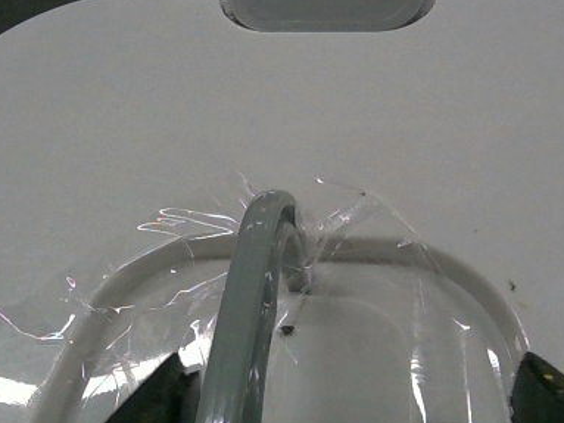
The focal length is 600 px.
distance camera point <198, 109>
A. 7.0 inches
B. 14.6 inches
A.
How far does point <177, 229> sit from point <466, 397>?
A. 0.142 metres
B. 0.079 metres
B.
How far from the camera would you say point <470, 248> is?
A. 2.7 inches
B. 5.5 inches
B.
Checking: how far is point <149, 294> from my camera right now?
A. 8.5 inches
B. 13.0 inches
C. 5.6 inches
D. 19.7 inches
C.
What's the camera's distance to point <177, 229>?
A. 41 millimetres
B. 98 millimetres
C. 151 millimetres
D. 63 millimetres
C.
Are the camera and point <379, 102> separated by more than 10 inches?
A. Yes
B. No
B.
